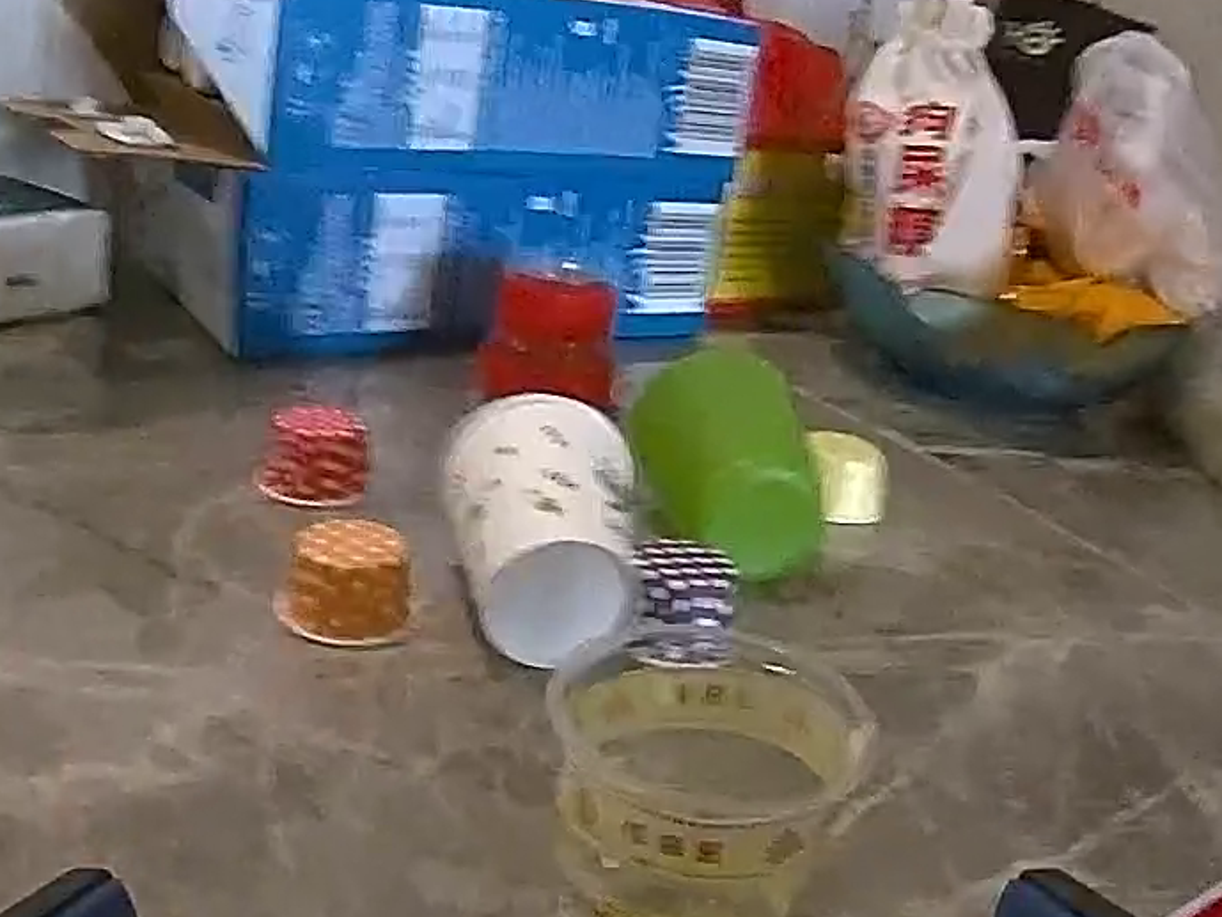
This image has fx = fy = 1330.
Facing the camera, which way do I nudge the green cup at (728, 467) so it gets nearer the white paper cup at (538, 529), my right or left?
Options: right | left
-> right
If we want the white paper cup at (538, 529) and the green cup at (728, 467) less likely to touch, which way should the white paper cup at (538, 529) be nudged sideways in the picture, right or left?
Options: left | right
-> left
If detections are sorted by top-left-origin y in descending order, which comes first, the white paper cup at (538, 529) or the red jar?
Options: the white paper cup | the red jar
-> the white paper cup
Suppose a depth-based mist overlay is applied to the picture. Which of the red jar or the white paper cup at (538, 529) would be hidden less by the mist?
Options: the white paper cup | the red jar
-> the white paper cup
